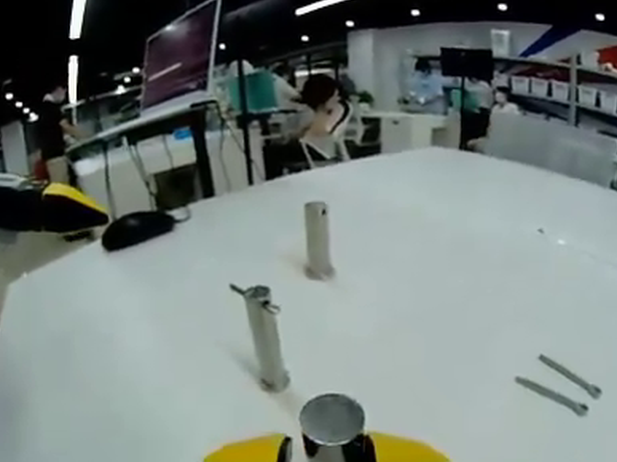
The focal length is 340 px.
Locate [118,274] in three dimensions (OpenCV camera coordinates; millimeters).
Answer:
(-212, 41, 335)

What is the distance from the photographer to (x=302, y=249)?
0.35 meters

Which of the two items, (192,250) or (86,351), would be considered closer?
(86,351)

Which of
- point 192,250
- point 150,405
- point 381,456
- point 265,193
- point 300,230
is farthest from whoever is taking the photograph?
point 265,193

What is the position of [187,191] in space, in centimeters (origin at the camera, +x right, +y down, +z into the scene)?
(-87.8, -30.6, 236.2)

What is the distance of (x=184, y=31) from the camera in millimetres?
653

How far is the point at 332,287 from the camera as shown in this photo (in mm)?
277

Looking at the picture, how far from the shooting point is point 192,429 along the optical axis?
0.15m

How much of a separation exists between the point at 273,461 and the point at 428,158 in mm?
883

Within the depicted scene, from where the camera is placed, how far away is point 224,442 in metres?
0.14

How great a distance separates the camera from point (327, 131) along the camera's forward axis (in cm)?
229.7

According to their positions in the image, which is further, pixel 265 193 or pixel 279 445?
pixel 265 193

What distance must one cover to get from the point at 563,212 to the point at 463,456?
1.654 ft

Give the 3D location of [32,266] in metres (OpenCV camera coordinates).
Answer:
(-2.550, 0.198, 2.356)

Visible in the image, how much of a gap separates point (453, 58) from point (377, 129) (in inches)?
53.23

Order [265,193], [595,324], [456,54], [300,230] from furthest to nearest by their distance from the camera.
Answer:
[456,54] > [265,193] > [300,230] > [595,324]

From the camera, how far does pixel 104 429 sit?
14.5 centimetres

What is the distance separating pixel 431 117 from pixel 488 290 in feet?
12.26

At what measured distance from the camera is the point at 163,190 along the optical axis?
2.10 meters

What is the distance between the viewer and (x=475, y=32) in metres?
4.43

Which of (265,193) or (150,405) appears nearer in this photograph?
(150,405)

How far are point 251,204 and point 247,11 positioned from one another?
1773 mm

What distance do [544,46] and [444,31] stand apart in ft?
5.65
